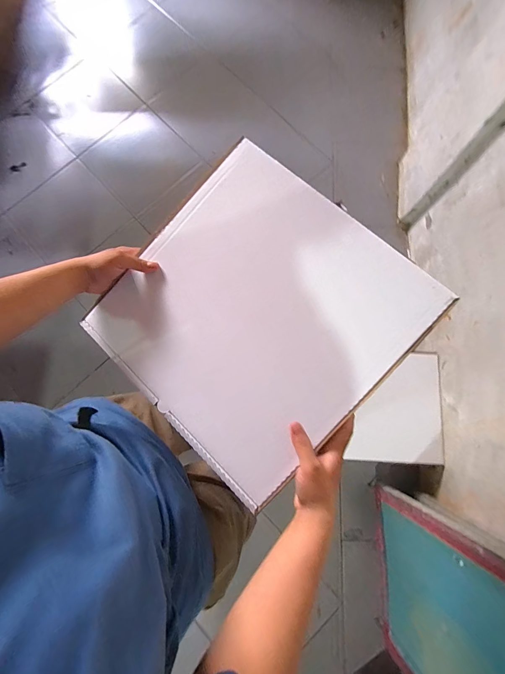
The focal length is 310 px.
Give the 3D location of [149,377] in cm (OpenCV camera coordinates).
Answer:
(-14.3, 5.6, 43.3)

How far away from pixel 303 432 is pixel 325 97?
1990mm

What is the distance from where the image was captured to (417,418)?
3.680ft

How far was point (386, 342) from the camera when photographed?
1.280ft

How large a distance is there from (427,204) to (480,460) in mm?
961

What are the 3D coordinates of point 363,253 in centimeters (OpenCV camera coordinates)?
(14.4, -10.8, 40.6)

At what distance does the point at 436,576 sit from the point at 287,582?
2.738 ft

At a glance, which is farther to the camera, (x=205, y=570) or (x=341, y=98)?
(x=341, y=98)

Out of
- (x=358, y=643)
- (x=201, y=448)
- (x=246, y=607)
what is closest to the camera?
(x=246, y=607)

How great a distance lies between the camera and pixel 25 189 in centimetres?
150.9

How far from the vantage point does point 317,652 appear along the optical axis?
1.183 metres

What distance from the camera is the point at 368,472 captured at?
1.201 metres

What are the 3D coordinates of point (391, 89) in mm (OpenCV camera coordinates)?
(741, -1322, 1668)

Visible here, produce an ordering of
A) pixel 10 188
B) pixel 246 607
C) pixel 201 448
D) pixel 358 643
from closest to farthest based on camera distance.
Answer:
pixel 246 607 → pixel 201 448 → pixel 358 643 → pixel 10 188

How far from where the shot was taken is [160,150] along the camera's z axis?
158.5 cm

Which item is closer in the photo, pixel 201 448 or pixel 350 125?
pixel 201 448

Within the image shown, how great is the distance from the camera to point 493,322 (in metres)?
0.885

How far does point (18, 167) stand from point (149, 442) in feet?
5.534

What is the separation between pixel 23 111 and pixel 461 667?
262.2cm

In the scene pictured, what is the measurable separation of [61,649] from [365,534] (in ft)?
4.082

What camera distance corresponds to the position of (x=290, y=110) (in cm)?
172.1

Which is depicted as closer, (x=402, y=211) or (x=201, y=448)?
(x=201, y=448)

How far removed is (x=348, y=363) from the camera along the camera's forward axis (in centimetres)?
39.9
